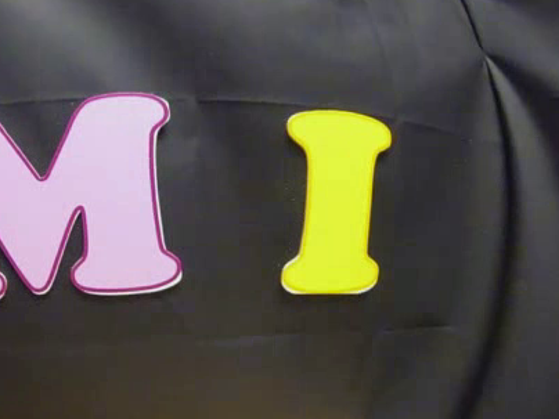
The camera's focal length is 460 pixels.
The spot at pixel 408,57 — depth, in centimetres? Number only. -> 74.6
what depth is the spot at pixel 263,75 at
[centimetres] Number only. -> 64.5
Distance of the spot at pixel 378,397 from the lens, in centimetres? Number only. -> 72.9
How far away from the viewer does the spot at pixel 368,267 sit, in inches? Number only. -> 27.6
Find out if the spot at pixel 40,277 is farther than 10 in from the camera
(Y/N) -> Y
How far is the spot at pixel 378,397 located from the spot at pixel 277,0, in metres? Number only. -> 0.757
